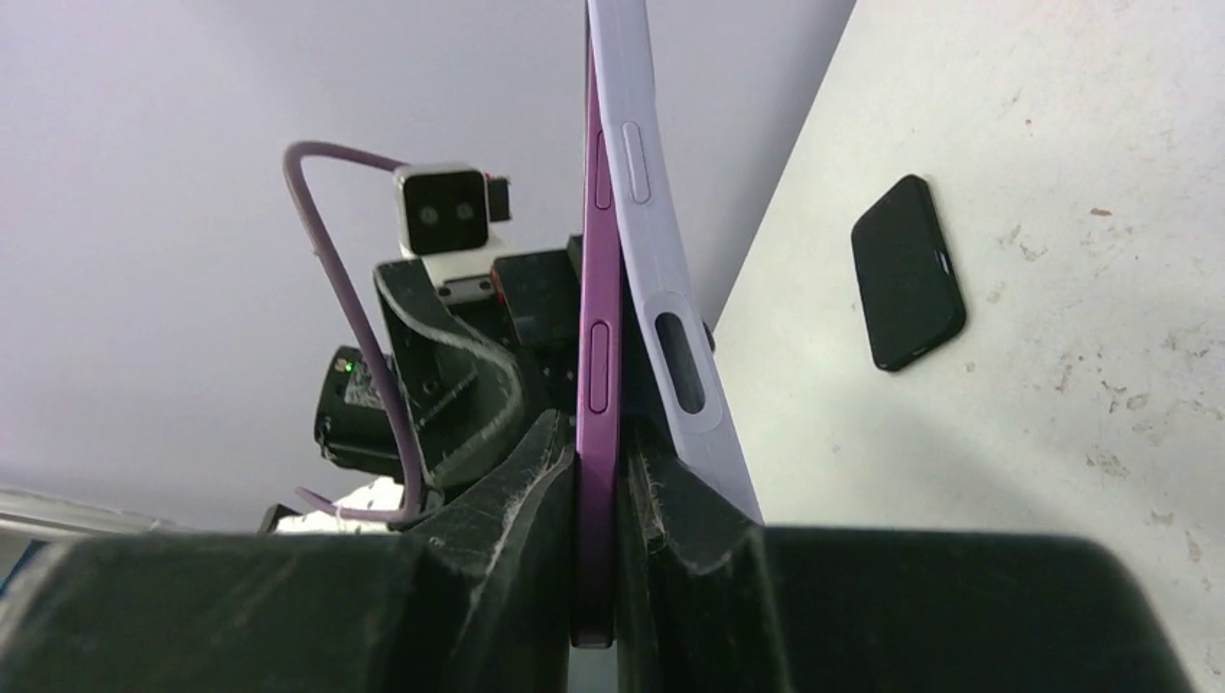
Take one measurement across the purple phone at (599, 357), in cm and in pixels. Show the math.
Actual size ~ 9.5 cm
Opposite edges: (591, 646), (605, 154)
Size in the image = sqrt((605 - 591)**2 + (646 - 154)**2) = 492 px
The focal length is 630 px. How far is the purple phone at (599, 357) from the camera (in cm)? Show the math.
Depth = focal length * actual size / size in the image = 630 * 9.5 / 492 = 12.2 cm
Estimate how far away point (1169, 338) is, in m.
0.294
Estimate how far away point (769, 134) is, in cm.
73.5
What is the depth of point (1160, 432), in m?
0.286
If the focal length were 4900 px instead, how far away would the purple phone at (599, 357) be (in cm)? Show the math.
Depth = focal length * actual size / size in the image = 4900 * 9.5 / 492 = 94.6 cm
